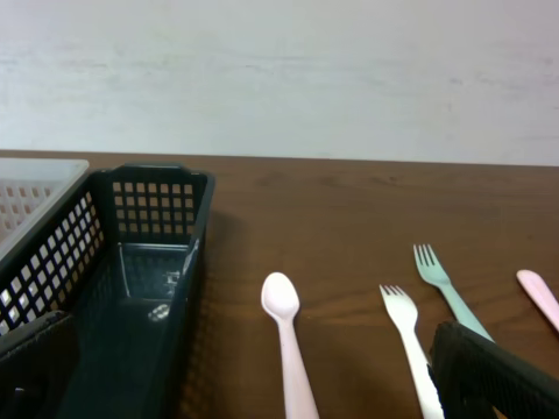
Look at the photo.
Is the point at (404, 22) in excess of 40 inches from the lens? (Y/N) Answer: N
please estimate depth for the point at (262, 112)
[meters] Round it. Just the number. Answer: 0.58
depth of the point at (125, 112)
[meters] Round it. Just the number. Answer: 0.57
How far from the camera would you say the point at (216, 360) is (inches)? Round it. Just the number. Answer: 11
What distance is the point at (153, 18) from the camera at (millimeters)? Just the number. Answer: 507
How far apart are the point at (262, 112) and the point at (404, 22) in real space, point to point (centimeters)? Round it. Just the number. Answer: 23
